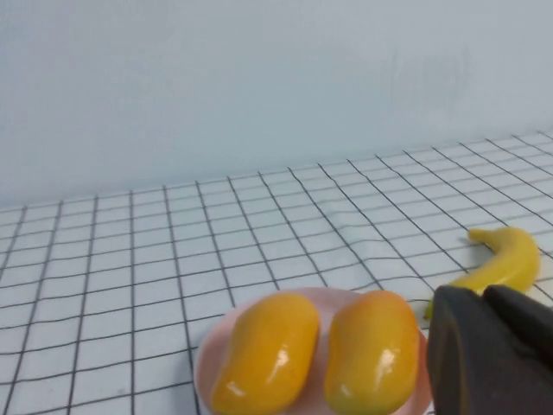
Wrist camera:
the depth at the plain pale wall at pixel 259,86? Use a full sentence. The depth of the plain pale wall at pixel 259,86 is 27.7 in.
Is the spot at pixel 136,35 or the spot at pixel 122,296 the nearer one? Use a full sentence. Of the spot at pixel 136,35 and the spot at pixel 122,296, the lower depth value goes to the spot at pixel 122,296.
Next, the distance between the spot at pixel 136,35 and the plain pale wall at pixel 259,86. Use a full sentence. The spot at pixel 136,35 and the plain pale wall at pixel 259,86 sit about 6.6 in from each other.
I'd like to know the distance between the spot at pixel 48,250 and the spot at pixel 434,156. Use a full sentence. Going straight from the spot at pixel 48,250 to the spot at pixel 434,156 covers 21.4 in.
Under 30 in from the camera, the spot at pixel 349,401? Yes.
